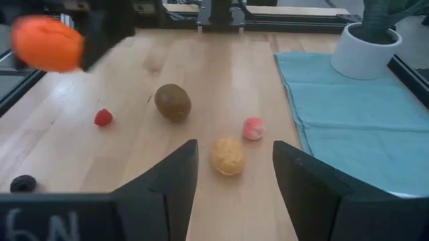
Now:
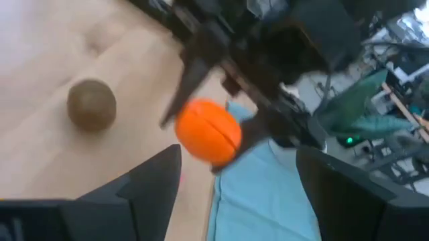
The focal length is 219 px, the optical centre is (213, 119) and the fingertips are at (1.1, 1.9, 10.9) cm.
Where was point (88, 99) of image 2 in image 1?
[166, 97]
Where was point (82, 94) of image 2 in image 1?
[161, 96]
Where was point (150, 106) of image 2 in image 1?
[213, 86]
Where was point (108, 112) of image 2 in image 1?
[184, 100]
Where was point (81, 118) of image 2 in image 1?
[169, 112]
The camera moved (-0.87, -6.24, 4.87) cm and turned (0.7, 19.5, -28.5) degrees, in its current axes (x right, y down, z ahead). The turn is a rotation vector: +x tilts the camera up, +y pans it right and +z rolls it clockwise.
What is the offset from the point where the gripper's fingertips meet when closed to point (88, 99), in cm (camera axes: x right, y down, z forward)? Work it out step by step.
Same point in image 1: (166, 97)
Lens distortion: small
With the camera's turn undone = (166, 97) rotated by (-0.7, -19.5, 28.5) degrees = (101, 55)
Parallax in y = 55 - 99 = -44 px
Pixels from centre = 55 - 119 = -64 px
Depth = (focal length * move down - pixels from centre * move ahead) / parallax = (219 * (-6.24) - (-64) * 4.87) / (-44) = (-1366.56 - (-311.68)) / (-44) = -1054.88 / (-44) = 24.0 cm
Right of the camera = (x - centre x) * depth / focal length = (88 - 213) * 24.0 / 219 = -13.7 cm
Down from the camera = (y - centre y) * depth / focal length = (99 - 119) * 24.0 / 219 = -2.2 cm
Offset = (right, down, depth) - fingertips = (-13.7, -2.2, 24.0) - (1.1, 1.9, 10.9) = (-14.8, -4.1, 13.1) cm
Would closing now pinch that exact spot? no
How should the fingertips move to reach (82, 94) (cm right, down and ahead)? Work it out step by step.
Same point in image 1: (161, 96)
Lens distortion: small
With the camera's turn undone = (161, 96) rotated by (-0.7, -19.5, 28.5) degrees = (96, 51)
Parallax in y = 51 - 94 = -43 px
Pixels from centre = 51 - 119 = -68 px
Depth = (focal length * move down - pixels from centre * move ahead) / parallax = (219 * (-6.24) - (-68) * 4.87) / (-43) = (-1366.56 - (-331.16)) / (-43) = -1035.4 / (-43) = 24.1 cm
Right of the camera: about -14.6 cm
Down from the camera: about -2.8 cm
Offset = (right, down, depth) - fingertips = (-14.6, -2.8, 24.1) - (1.1, 1.9, 10.9) = (-15.7, -4.7, 13.2) cm
Would closing now pinch that exact spot? no
